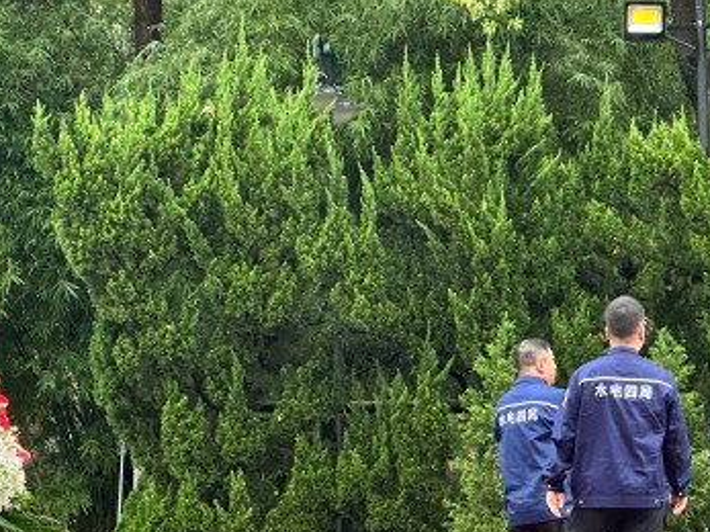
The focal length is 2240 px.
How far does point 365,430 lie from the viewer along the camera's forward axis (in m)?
16.7

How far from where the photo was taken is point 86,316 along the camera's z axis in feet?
73.2

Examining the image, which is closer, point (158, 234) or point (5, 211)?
point (158, 234)

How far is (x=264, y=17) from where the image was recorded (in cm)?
2316

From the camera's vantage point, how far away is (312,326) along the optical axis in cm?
1712

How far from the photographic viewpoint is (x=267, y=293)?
55.3 ft

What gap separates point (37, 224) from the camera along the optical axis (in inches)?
863

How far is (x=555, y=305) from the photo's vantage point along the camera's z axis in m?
16.3

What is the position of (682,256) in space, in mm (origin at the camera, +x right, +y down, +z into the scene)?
(2342, -68, 15972)

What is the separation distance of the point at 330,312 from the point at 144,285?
141cm

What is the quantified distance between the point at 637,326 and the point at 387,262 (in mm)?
5153

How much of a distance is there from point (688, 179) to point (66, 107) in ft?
30.2

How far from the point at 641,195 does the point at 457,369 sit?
1.89 m

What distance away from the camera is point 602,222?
1600cm

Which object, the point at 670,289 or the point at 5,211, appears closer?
the point at 670,289

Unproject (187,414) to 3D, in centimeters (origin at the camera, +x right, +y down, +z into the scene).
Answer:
(-125, 111, 1680)

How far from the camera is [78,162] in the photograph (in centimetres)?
1707

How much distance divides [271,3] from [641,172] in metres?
8.07

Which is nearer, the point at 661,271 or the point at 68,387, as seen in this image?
the point at 661,271

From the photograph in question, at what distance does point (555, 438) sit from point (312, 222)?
205 inches

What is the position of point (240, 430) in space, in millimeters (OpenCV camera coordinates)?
(-854, 1228, 16758)
